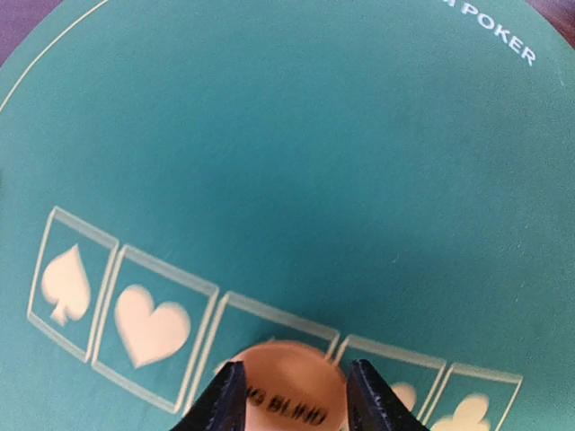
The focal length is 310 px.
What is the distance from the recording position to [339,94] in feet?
0.362

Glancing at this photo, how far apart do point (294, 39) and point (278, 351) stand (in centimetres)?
12.0

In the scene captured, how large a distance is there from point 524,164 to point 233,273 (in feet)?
0.422

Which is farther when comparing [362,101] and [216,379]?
[362,101]

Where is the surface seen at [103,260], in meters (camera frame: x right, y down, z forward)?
(-0.076, 0.019, 0.106)

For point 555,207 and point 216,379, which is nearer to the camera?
point 216,379

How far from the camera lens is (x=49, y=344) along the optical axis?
4.01 inches

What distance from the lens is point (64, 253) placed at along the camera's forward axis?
10.6cm

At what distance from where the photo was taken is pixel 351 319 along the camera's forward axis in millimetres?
101

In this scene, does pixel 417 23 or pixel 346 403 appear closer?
pixel 346 403

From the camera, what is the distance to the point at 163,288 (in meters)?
0.104

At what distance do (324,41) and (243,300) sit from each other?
107 millimetres

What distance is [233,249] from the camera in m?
0.105

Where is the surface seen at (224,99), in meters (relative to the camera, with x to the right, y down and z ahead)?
(-0.026, -0.045, 0.112)

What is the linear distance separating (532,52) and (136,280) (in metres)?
0.219

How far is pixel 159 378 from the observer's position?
9.9cm

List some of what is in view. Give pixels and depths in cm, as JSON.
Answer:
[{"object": "orange button disc", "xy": [286, 386], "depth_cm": 9.0}]

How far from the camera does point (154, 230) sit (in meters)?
0.106
